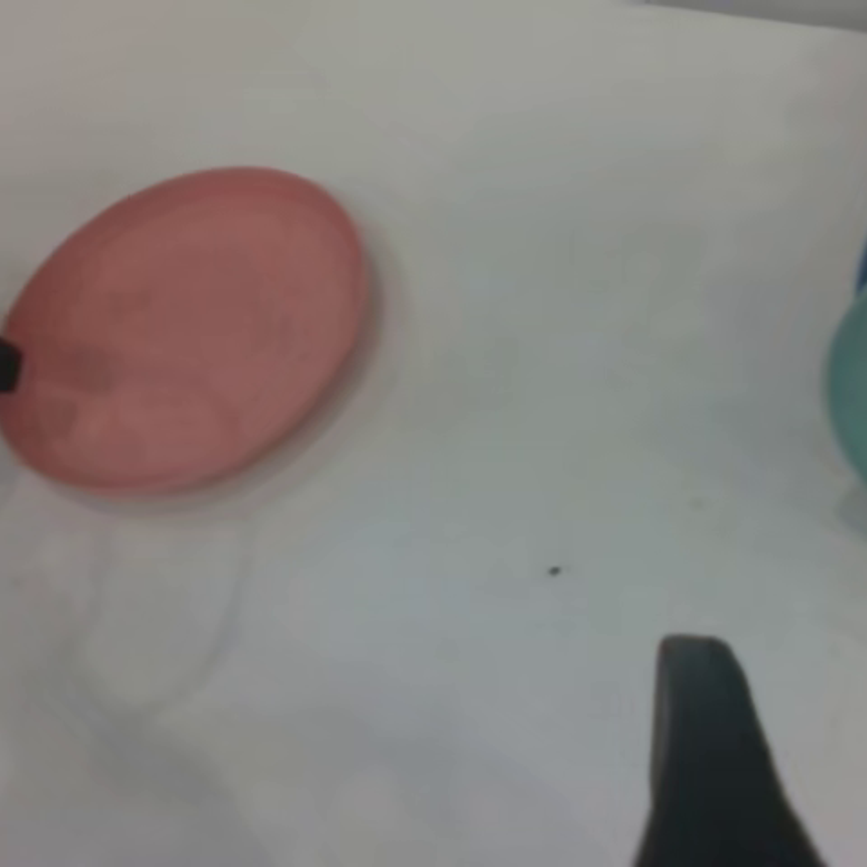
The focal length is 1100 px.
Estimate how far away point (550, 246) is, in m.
0.562
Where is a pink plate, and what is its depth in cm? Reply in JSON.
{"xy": [190, 324], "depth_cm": 59.5}
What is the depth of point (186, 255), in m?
0.624
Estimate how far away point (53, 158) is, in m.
0.715
